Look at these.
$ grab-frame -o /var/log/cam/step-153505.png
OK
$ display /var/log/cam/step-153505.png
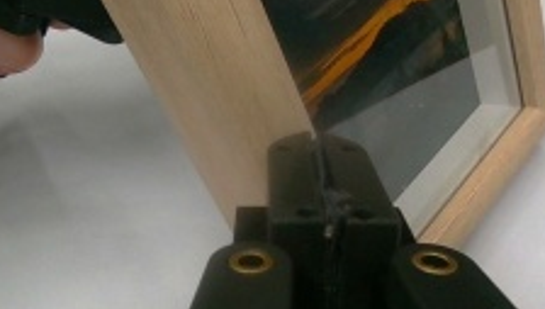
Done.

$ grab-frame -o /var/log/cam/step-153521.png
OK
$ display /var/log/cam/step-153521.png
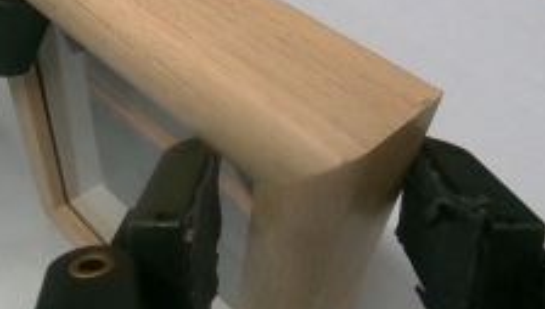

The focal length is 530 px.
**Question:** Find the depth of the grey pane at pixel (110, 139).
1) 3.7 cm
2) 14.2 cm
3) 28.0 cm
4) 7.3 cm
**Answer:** 2

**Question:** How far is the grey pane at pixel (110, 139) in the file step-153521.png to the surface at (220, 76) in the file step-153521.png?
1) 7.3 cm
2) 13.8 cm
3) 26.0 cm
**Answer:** 1

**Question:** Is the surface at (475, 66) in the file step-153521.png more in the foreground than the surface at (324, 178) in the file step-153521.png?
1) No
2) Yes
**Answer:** 1

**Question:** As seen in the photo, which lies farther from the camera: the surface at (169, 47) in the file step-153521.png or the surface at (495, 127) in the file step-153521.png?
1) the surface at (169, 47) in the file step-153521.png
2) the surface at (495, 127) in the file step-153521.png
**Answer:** 2

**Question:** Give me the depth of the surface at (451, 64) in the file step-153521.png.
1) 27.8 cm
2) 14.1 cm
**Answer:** 1

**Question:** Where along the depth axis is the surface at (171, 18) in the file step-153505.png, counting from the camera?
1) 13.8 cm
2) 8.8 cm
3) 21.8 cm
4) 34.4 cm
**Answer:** 2

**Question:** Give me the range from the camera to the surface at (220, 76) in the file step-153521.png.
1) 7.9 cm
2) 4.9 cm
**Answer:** 1

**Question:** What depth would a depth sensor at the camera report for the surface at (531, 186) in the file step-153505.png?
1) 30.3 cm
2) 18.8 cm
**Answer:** 2

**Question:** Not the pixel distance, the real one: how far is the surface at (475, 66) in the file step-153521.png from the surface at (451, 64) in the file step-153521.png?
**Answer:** 1.2 cm

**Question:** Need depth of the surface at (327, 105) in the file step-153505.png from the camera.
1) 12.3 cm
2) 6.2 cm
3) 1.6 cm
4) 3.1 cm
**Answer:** 1

